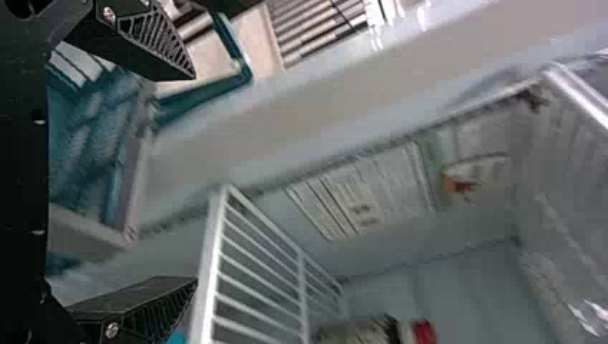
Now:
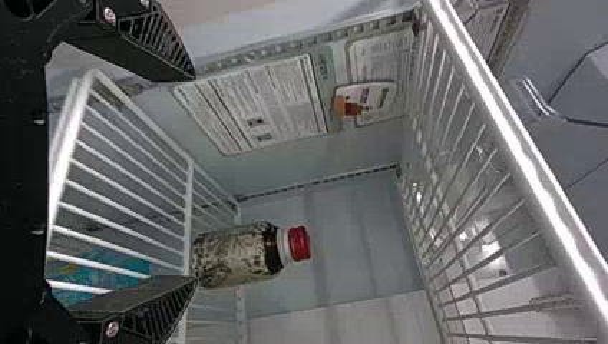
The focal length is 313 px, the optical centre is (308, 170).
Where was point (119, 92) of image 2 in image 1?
[245, 200]
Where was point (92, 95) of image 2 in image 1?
[226, 208]
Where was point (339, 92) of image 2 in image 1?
[447, 172]
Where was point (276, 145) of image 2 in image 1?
[381, 228]
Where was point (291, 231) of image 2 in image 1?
[416, 327]
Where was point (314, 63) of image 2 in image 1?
[421, 150]
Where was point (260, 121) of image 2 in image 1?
[366, 207]
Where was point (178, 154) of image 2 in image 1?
[290, 247]
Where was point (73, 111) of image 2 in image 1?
[217, 227]
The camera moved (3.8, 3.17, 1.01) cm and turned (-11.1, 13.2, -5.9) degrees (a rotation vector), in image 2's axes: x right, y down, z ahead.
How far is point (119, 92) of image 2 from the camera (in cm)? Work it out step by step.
In image 1: (245, 200)
Lens distortion: small
Without the rotation = (245, 200) rotated by (11.1, -13.2, 5.9) degrees = (165, 128)
Parallax in x = 165 - 119 = 46 px
Pixels from centre = 165 - 308 = -143 px
Depth = (focal length × move right - pixels from centre × move ahead) / parallax = (313 × 3.8 - (-143) × 1.01) / 46 = (1189.4 - (-144.43)) / 46 = 1333.83 / 46 = 29.0 cm
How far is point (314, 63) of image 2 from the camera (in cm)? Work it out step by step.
In image 1: (421, 150)
Lens distortion: small
Without the rotation = (421, 150) rotated by (11.1, -13.2, 5.9) degrees = (351, 98)
Parallax in x = 351 - 314 = 37 px
Pixels from centre = 351 - 308 = 43 px
Depth = (focal length × move right - pixels from centre × move ahead) / parallax = (313 × 3.8 - 43 × 1.01) / 37 = (1189.4 - 43.43) / 37 = 1145.97 / 37 = 31.0 cm
